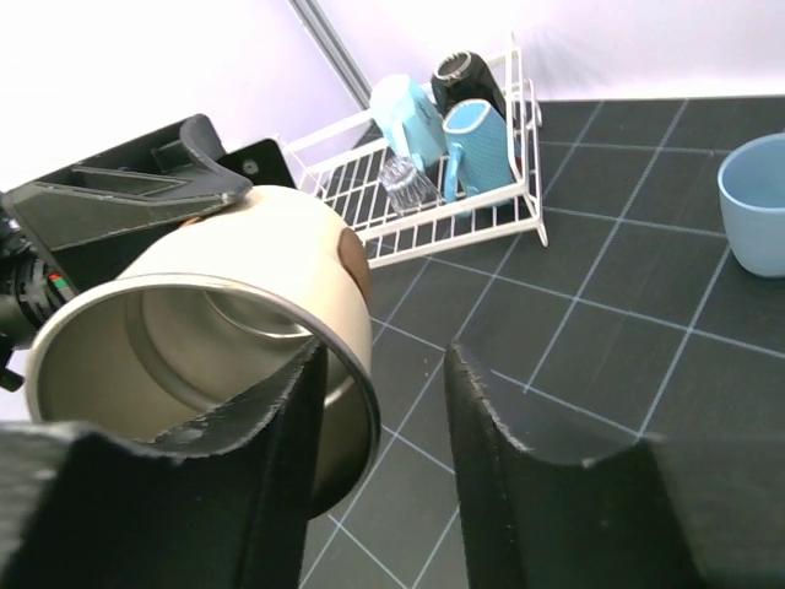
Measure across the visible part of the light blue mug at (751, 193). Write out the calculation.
Physical size ≈ 11.1 cm
Opposite edges: (751, 141), (751, 271)
Size in the image = 271 − 141 = 130 px
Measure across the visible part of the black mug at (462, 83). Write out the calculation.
Physical size ≈ 8.2 cm
Opposite edges: (430, 82), (498, 85)
Size in the image = √((498 − 430)² + (85 − 82)²) = 68 px
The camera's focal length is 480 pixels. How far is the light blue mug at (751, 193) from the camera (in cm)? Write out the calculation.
Depth = focal length × physical size / size in the image = 480 × 11.1 / 130 = 41.0 cm
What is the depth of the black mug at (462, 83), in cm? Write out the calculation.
Depth = focal length × physical size / size in the image = 480 × 8.2 / 68 = 57.9 cm
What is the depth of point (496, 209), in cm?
57.4
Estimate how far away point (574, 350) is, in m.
0.471
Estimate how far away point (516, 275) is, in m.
0.555
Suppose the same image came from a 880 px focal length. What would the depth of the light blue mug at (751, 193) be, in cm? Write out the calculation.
Depth = focal length × physical size / size in the image = 880 × 11.1 / 130 = 75.1 cm
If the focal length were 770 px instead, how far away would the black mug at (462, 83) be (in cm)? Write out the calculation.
Depth = focal length × physical size / size in the image = 770 × 8.2 / 68 = 92.9 cm
